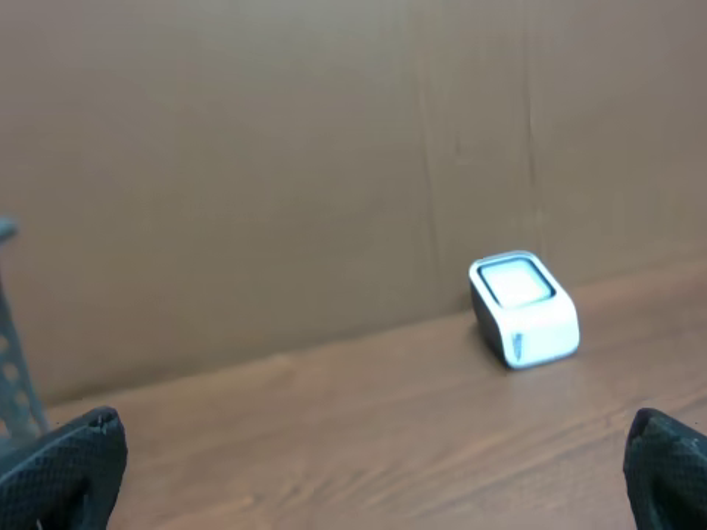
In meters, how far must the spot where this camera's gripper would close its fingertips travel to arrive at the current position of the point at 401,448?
0.383

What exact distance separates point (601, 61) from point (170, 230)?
0.595 metres

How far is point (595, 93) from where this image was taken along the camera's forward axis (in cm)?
61.0

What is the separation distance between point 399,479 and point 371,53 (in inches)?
18.53

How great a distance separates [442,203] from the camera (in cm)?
64.1

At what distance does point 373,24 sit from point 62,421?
62.9cm

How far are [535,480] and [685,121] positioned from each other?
539 mm

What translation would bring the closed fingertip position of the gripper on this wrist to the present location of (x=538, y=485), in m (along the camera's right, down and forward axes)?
(0.147, 0.143, 0.283)

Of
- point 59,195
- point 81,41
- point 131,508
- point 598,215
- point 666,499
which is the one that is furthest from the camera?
point 598,215

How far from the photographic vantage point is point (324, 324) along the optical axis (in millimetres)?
679

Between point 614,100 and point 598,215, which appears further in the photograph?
point 598,215

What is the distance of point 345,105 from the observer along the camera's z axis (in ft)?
1.945

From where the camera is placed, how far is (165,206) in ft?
2.022

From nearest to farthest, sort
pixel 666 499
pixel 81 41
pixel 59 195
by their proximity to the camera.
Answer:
pixel 666 499
pixel 81 41
pixel 59 195

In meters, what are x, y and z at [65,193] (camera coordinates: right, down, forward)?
(-0.358, -0.089, 0.603)

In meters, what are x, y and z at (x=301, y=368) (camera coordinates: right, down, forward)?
(-0.067, 0.135, 0.624)

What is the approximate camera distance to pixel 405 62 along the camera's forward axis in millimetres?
581

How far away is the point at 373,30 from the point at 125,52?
288mm

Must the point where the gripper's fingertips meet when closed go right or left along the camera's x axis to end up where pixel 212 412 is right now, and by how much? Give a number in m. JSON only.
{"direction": "left", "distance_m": 0.168}

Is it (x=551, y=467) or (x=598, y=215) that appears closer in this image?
(x=551, y=467)

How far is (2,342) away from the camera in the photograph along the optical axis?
1.079 feet

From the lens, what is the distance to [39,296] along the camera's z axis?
641 millimetres

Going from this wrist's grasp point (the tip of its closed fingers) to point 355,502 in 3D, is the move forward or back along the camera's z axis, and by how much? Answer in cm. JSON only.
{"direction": "forward", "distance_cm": 30.6}

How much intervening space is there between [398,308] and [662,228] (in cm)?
40.0

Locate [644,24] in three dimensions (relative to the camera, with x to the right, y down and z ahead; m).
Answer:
(0.366, -0.303, 0.586)

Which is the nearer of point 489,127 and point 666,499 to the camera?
point 666,499

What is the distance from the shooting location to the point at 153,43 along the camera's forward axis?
0.555 meters
